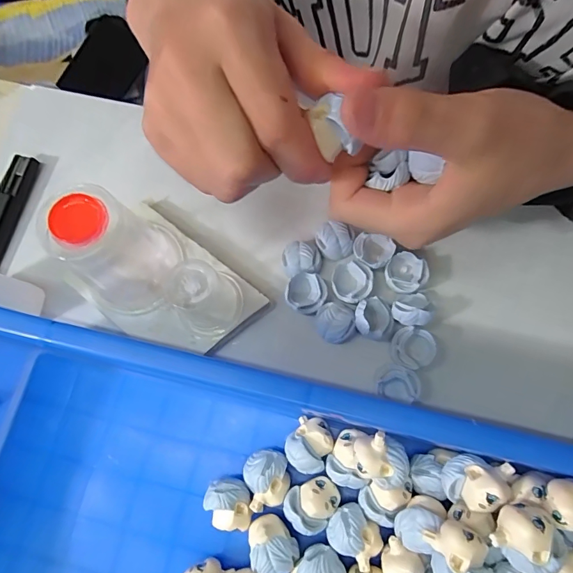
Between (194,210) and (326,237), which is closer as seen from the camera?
(326,237)

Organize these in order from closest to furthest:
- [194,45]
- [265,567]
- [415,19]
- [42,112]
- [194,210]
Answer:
[194,45] → [265,567] → [415,19] → [194,210] → [42,112]

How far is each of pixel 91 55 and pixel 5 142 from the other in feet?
1.062

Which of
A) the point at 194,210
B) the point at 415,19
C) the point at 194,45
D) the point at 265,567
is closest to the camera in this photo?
the point at 194,45

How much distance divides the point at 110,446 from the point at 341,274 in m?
0.166

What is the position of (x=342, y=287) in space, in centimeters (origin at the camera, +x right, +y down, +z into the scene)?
(3.4, 0.3, 23.9)

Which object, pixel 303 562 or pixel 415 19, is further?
pixel 415 19

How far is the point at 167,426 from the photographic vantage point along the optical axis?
0.229 m

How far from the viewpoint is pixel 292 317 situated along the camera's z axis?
0.246m

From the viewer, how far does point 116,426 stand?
0.229 meters

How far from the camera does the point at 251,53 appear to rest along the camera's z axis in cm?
14.8

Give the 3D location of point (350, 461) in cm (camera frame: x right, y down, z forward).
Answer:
(3.2, 8.7, 18.9)

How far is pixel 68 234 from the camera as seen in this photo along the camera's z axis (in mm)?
198

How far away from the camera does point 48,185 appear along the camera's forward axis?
296 mm

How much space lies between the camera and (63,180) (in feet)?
0.974

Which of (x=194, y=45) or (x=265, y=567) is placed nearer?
(x=194, y=45)

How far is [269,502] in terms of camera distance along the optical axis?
195mm

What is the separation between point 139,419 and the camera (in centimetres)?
23.0

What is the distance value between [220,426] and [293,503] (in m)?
0.060

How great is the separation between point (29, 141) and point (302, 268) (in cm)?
22.2

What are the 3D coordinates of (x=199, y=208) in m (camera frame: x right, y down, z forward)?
(-0.056, -0.048, 0.277)

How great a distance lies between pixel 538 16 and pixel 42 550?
0.365m

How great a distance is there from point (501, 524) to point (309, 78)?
19.1 cm
